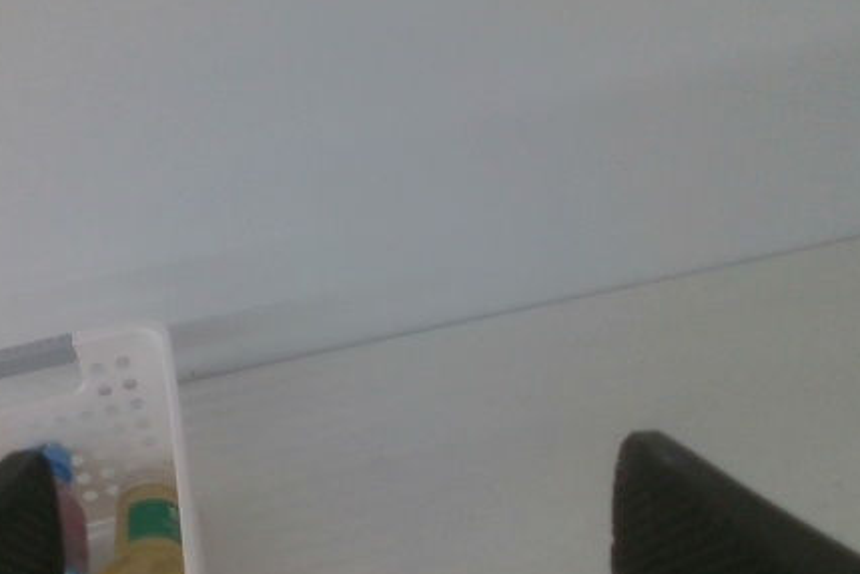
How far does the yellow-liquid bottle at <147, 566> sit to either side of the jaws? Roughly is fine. 0.09 metres left.
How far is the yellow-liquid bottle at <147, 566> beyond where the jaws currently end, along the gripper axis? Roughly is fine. Around 0.32 metres.
